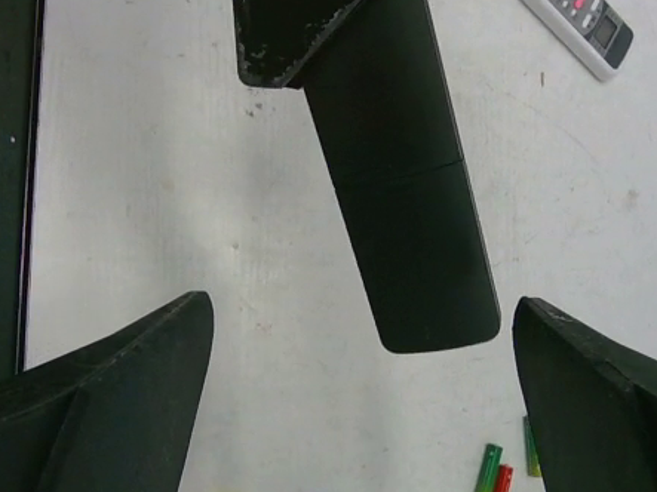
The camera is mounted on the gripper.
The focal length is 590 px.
Operator: What is the Euclidean distance between pixel column 119, row 68 and the grey-white remote near column 576, row 9? [centimetres] Leave out the unit.
Robot: 34.2
Operator: At what distance from the camera does pixel column 80, row 46 appear? [centimetres] Leave out the unit.
Robot: 32.9
Operator: What's the depth of the grey-white remote near column 576, row 9 in this frame? [centimetres] Leave out the unit.
Robot: 44.3
Operator: From the camera's point of view, which is nearer: pixel column 137, row 354 or pixel column 119, row 68?
Robot: pixel column 137, row 354
Operator: Depth estimate for pixel column 377, row 466, please. [centimetres] Leave out the unit.
Robot: 37.5
Operator: how much deeper in the frame is pixel column 157, row 461 than pixel column 100, row 482
[centimetres] Leave out the unit.
Robot: 2.4
Operator: Checking: how far is pixel column 461, row 95 from my camera right now? [centimetres] Leave out the unit.
Robot: 41.8
